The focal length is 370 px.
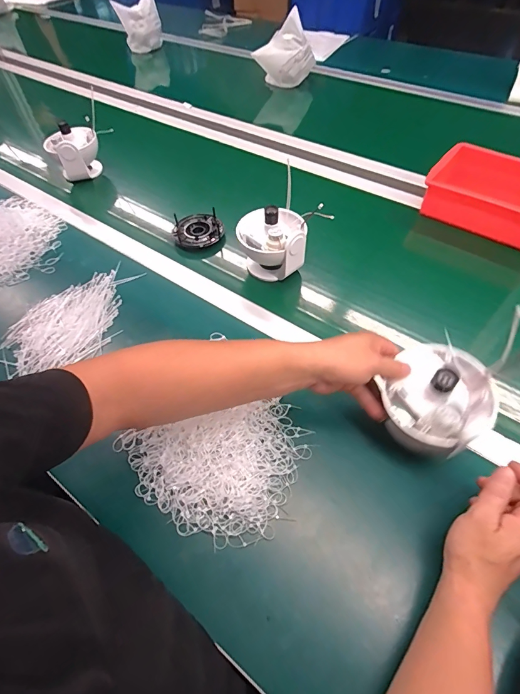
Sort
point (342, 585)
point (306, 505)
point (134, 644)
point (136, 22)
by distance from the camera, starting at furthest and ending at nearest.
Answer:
point (136, 22)
point (306, 505)
point (342, 585)
point (134, 644)

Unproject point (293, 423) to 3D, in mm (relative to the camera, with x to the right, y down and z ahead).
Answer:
(44, 103, 496)

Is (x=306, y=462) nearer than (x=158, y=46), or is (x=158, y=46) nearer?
(x=306, y=462)

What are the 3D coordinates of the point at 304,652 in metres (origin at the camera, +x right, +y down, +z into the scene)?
(0.044, 0.300, 0.361)

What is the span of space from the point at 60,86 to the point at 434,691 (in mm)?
1692

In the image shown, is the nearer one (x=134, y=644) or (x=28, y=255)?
(x=134, y=644)

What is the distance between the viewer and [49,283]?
2.180 feet

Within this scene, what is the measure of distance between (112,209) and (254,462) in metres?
0.698

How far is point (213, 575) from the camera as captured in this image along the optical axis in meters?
0.400

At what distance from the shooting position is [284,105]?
1.175m

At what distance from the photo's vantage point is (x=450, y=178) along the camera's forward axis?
0.789 meters

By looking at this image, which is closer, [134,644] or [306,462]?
[134,644]

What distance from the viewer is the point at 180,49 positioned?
1.674 metres

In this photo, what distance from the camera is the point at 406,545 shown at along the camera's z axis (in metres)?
0.409

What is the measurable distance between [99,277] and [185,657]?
58.1 centimetres

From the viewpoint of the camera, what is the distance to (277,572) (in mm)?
402

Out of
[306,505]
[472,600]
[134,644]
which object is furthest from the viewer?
[306,505]

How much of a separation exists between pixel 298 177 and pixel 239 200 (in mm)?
225

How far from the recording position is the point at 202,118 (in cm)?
107.3

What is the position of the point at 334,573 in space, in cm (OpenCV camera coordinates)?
(8.0, 24.5, 39.8)

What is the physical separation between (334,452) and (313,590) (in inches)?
6.10

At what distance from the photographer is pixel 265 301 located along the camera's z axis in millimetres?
717

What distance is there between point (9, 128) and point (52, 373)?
121.0 centimetres
